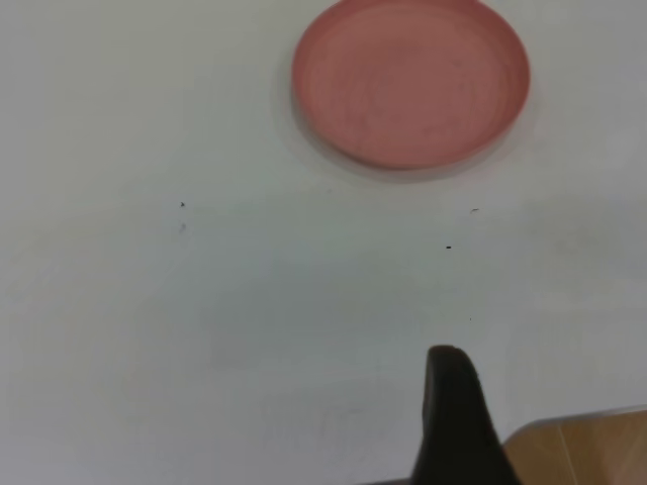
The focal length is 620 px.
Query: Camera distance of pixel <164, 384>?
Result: approx. 0.43m
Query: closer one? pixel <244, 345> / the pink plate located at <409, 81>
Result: pixel <244, 345>
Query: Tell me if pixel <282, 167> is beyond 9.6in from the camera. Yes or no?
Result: yes
